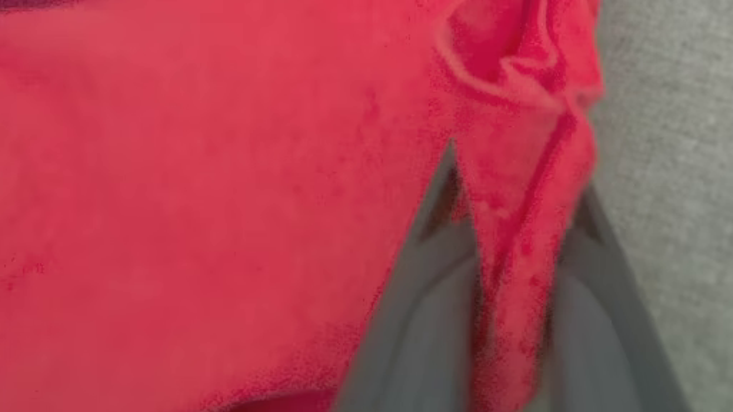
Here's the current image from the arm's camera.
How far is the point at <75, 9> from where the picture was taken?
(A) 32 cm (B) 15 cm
B

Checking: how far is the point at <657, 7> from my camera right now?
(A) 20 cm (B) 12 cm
B

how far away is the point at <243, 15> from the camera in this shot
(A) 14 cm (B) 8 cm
A

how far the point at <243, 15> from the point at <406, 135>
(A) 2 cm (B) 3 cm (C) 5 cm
C

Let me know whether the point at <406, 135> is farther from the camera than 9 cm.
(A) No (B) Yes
B

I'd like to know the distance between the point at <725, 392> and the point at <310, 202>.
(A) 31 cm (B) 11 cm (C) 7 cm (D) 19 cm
C

